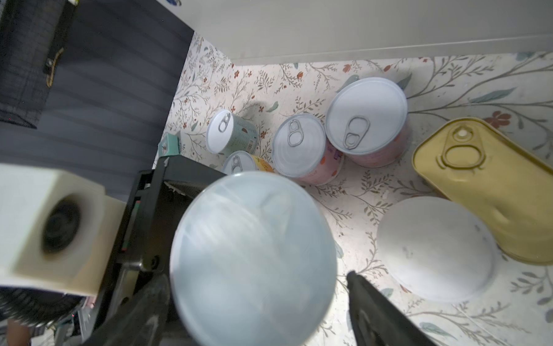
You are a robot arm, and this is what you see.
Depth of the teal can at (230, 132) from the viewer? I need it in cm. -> 33.2 centimeters
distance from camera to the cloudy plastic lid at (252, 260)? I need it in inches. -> 3.7 inches
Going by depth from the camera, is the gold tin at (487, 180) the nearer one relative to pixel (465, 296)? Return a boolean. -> false
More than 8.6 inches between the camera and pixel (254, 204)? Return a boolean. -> false
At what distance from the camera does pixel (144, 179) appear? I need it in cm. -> 14.6 centimeters
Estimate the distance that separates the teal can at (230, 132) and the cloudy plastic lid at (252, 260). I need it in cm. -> 26.7 centimeters
